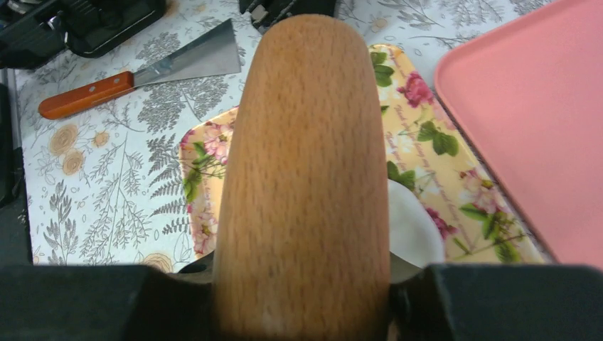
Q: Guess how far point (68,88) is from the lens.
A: 15.0 inches
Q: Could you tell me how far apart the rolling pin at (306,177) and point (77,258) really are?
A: 12.5 inches
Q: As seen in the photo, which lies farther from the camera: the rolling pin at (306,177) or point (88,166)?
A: point (88,166)
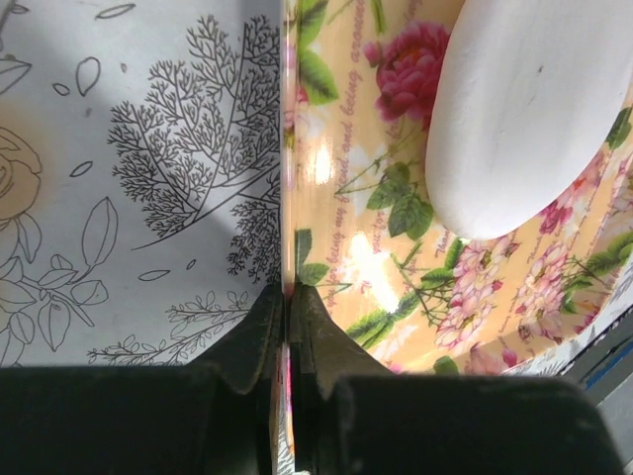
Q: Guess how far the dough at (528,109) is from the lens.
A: 5.5 inches
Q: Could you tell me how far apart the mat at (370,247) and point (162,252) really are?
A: 2.9 inches
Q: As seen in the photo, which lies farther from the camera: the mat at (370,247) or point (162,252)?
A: the mat at (370,247)
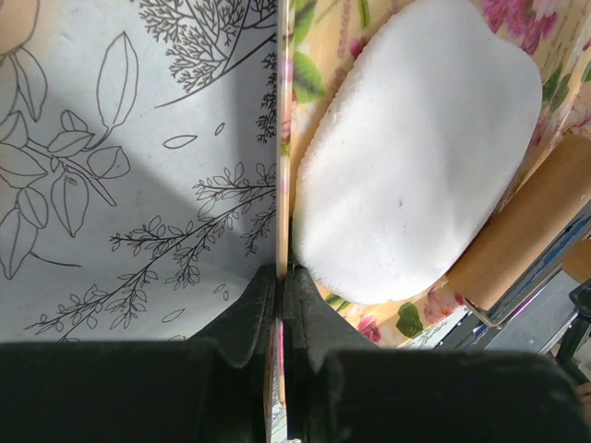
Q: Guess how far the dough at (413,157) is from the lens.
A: 5.8 inches
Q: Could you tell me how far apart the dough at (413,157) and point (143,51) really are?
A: 3.9 inches
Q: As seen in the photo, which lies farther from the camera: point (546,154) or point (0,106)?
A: point (546,154)
